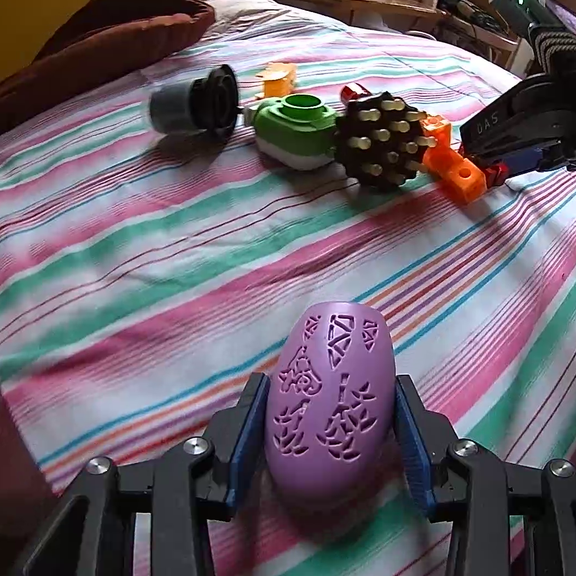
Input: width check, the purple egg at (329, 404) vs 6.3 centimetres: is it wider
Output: no
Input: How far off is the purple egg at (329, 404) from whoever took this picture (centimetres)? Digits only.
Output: 9.5
